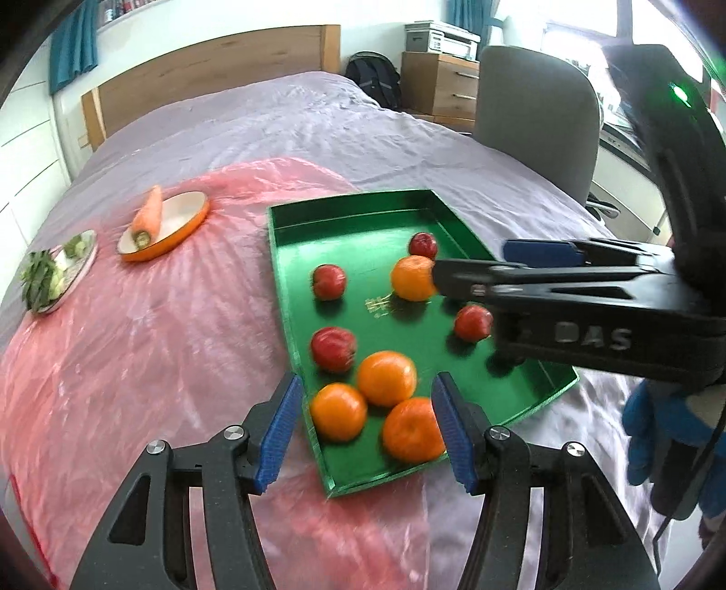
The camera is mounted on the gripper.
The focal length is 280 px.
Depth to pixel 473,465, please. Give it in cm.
6.4 cm
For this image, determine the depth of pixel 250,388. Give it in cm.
19.2 cm
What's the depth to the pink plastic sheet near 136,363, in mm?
200 mm
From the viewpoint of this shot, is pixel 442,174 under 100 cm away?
yes
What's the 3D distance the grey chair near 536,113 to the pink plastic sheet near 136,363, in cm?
87.4 cm
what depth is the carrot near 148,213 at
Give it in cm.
30.6 cm
